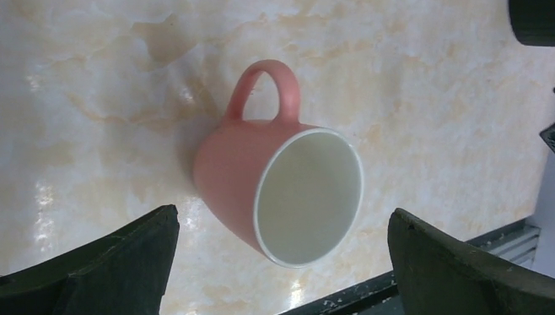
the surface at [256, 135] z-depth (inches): 8.1
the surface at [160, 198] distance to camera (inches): 10.2
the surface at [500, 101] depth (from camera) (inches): 21.6
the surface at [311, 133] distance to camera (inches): 7.7
